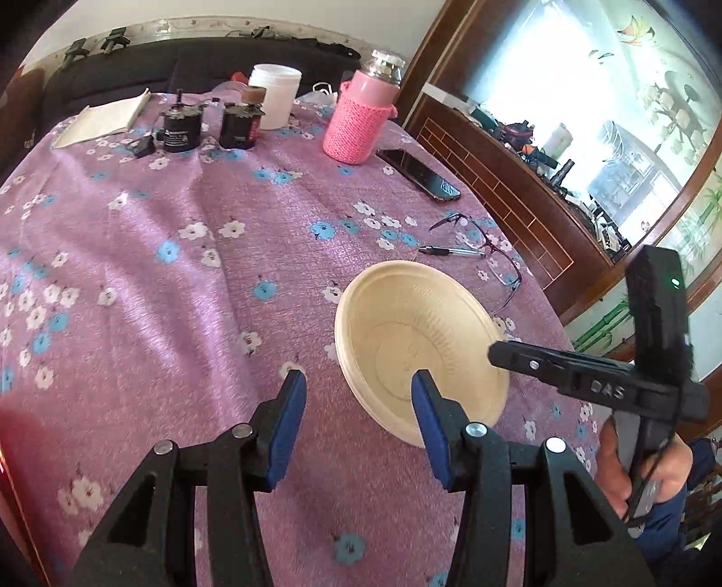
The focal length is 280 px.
Input: Point to the cream bowl. Return JSON.
Output: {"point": [419, 348]}
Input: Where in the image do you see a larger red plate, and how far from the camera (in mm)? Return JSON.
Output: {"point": null, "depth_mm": null}
